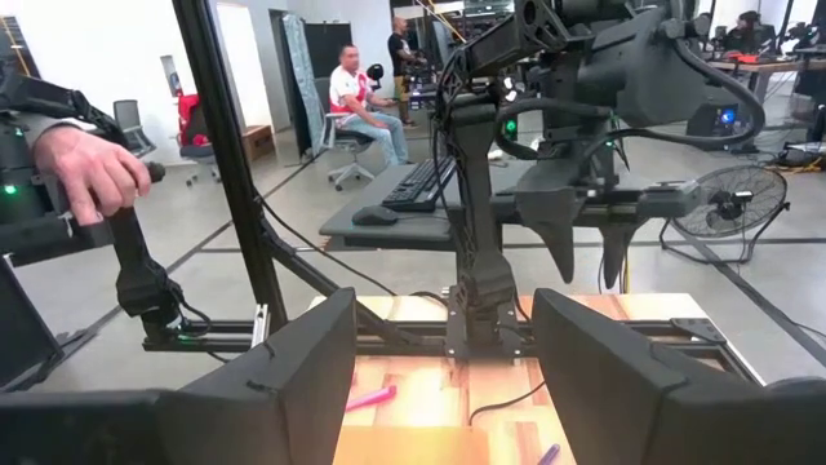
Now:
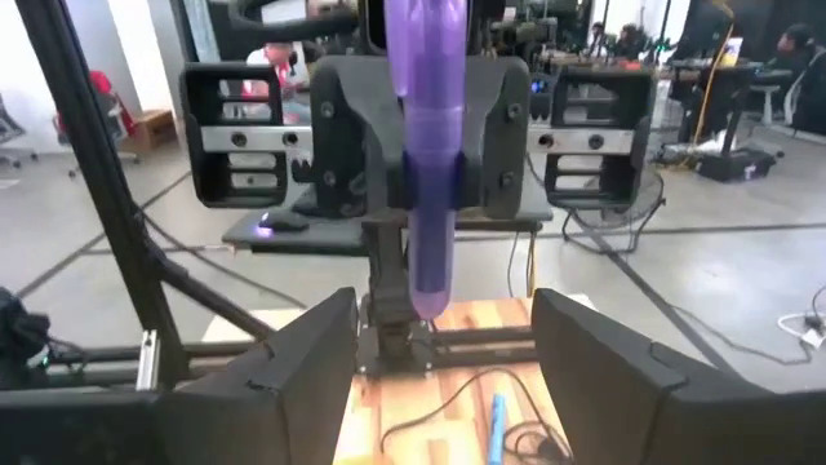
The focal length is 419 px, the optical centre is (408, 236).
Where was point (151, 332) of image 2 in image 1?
[263, 306]
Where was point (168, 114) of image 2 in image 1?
[267, 128]
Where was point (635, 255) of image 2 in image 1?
[749, 266]
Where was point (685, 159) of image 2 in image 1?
[816, 160]
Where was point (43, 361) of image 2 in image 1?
[177, 327]
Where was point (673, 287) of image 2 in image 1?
[798, 303]
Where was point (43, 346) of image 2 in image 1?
[177, 315]
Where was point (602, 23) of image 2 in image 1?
[709, 13]
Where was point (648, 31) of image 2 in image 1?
[767, 19]
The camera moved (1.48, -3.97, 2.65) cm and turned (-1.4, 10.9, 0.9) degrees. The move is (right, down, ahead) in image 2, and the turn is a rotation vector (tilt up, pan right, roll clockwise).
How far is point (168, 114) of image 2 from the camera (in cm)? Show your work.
In image 1: (267, 128)
Lens distortion: small
Corrected for the turn = (267, 128) rotated by (1.4, -10.9, -0.9) degrees = (168, 110)
Disparity in y = 110 - 114 = -4 px, too small to triangulate
Estimated depth ≈ 529.5 cm
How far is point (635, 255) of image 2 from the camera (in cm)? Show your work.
In image 1: (749, 266)
Lens distortion: small
Corrected for the turn = (749, 266) rotated by (1.4, -10.9, -0.9) degrees = (633, 249)
Disparity in y = 249 - 255 = -6 px, too small to triangulate
Estimated depth ≈ 277.6 cm
